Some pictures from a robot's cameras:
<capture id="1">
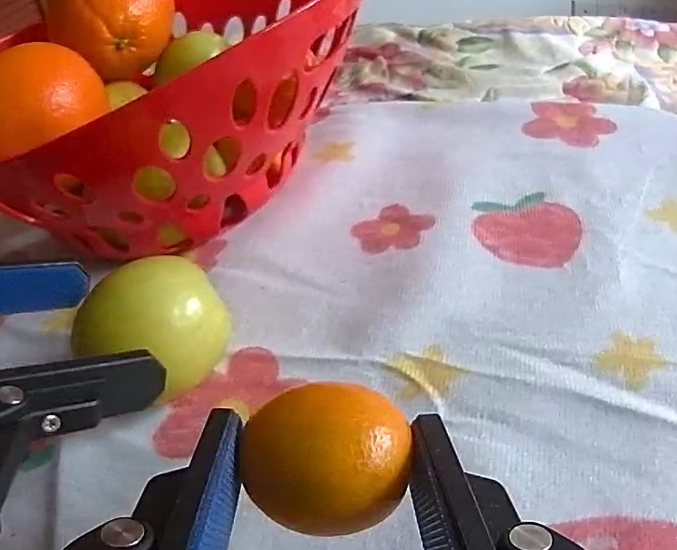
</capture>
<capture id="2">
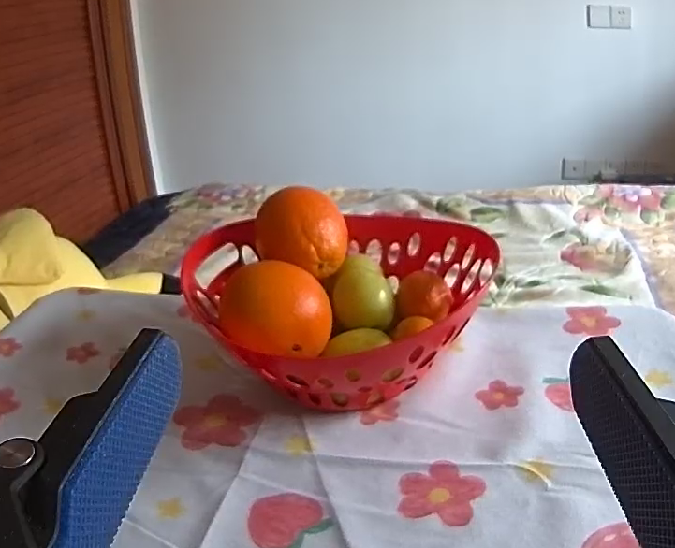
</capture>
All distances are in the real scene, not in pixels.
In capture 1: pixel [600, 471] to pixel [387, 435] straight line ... 8.6cm
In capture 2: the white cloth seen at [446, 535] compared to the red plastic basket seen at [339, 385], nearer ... the white cloth
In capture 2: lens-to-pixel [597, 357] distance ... 10.3cm
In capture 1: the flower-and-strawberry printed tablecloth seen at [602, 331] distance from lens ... 18.9cm
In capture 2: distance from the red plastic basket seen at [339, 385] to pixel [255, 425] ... 8.9cm
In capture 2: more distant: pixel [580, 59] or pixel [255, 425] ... pixel [580, 59]
